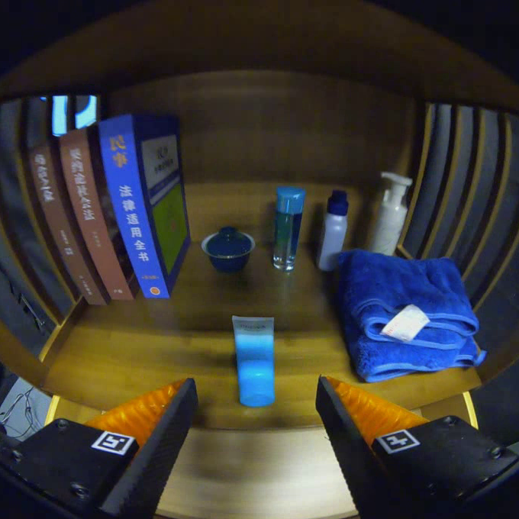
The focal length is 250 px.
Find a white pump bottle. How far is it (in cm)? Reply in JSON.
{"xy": [391, 212], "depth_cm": 31.2}
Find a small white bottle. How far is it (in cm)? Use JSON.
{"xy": [333, 231], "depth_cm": 33.1}
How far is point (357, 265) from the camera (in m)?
0.264
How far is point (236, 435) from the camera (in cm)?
18.7
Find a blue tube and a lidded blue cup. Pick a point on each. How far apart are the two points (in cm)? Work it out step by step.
Blue tube: at (254, 360), depth ~ 22.1 cm
Lidded blue cup: at (228, 249), depth ~ 33.5 cm
Difference across the image ~ 14.1 cm
Depth difference = 33.5 - 22.1 = 11.4 cm
Total distance = sqrt(difference across the image**2 + depth difference**2) = sqrt(14.1**2 + 11.4**2) = 18.1 cm
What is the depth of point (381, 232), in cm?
34.0
